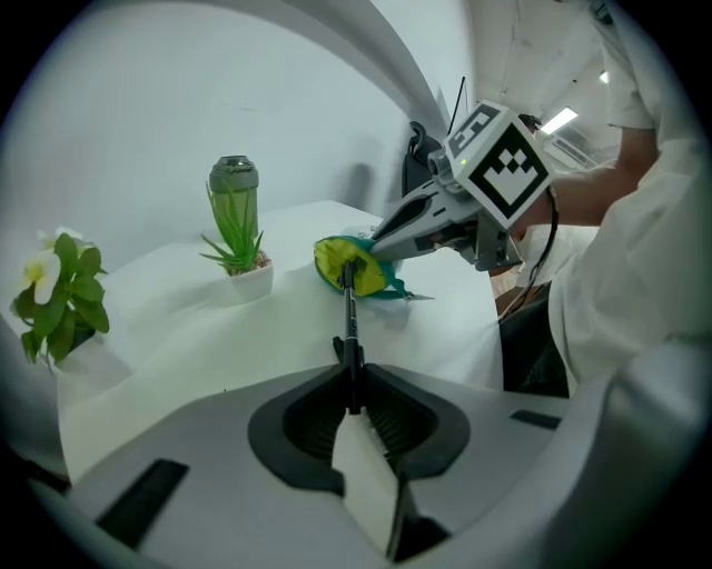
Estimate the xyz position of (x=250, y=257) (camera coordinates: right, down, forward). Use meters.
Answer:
(-0.112, -0.027, 0.163)

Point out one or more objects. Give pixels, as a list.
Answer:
- black pen (350,323)

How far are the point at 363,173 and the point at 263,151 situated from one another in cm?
57.7

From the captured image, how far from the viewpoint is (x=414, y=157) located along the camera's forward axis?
59.2 cm

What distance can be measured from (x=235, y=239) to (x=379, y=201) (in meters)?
1.159

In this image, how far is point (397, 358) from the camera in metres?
0.168

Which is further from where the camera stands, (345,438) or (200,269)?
(200,269)

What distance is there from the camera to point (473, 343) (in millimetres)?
198

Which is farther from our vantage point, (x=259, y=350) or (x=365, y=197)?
(x=365, y=197)

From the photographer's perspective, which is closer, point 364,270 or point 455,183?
point 455,183

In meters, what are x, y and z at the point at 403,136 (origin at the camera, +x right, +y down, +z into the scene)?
(0.341, -1.035, 0.940)

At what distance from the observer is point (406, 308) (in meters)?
0.230

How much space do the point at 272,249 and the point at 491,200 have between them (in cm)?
31.2

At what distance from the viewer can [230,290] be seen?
0.194 m

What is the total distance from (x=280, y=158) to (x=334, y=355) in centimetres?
59.3

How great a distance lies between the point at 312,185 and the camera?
0.605 metres

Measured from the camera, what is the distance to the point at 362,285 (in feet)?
0.686

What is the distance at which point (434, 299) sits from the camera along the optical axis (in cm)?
25.7
